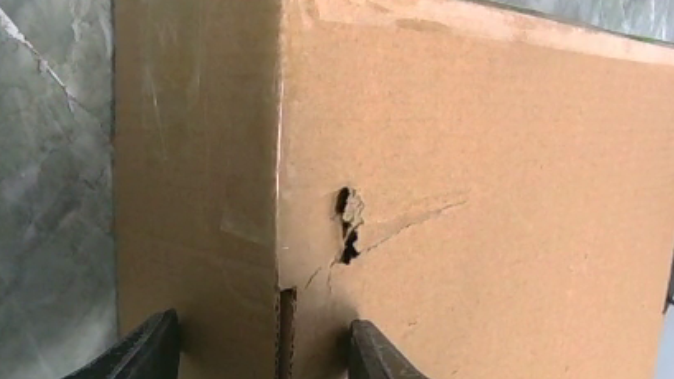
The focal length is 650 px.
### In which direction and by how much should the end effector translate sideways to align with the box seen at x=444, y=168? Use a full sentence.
Centering the tool tip on the box seen at x=444, y=168 calls for a sideways translation of 4.4 centimetres right.

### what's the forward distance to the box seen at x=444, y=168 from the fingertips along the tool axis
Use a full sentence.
Measured along the approach axis, the fingertips are short of the box seen at x=444, y=168 by 3.7 centimetres.

